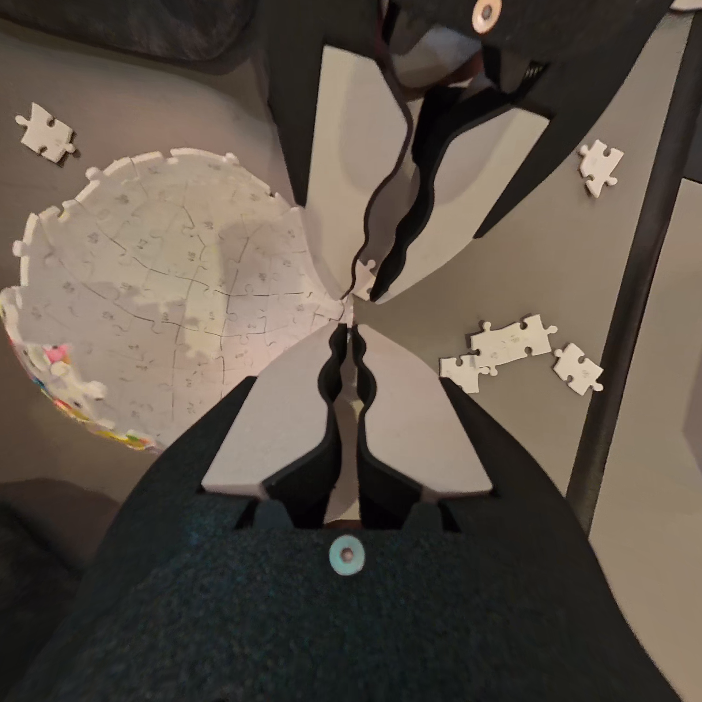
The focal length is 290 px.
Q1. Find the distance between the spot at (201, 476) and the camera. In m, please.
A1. 0.065

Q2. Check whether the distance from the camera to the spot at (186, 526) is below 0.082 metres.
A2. yes

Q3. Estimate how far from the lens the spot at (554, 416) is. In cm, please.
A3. 21.5

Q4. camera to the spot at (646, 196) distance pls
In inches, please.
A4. 8.7

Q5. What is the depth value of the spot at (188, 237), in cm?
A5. 15.7

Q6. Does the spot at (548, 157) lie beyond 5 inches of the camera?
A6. no

